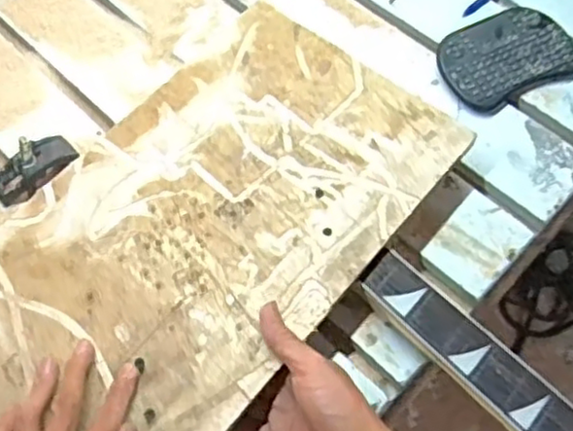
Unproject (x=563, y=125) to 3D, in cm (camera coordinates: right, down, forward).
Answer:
(27.3, -9.1, 70.7)

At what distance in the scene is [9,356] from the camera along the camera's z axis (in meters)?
0.541

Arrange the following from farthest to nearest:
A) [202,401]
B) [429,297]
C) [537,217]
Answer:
[537,217]
[429,297]
[202,401]

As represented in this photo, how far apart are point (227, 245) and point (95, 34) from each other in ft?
1.041

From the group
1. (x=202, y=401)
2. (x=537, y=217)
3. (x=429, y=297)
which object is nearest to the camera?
(x=202, y=401)

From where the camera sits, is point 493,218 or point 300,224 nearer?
point 300,224

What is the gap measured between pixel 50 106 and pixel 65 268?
0.216 m

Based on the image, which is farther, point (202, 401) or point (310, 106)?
point (310, 106)

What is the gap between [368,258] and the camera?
0.582m

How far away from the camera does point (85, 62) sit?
0.722 metres

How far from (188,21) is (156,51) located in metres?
0.053

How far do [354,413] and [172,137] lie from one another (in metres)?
0.289

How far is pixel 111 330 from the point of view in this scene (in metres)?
0.553

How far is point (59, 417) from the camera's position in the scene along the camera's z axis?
0.496m

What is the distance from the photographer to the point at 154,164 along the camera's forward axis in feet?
2.014

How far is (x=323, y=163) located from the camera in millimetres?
621

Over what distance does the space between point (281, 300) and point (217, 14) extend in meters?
0.359

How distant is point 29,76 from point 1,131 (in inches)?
2.80

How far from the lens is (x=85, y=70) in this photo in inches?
28.25

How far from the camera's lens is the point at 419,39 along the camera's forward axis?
744mm

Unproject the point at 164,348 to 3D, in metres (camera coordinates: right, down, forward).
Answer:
(-0.098, 0.105, 0.549)

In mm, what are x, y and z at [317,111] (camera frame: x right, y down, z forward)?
(28, -98, 642)

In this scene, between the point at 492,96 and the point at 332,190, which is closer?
the point at 332,190
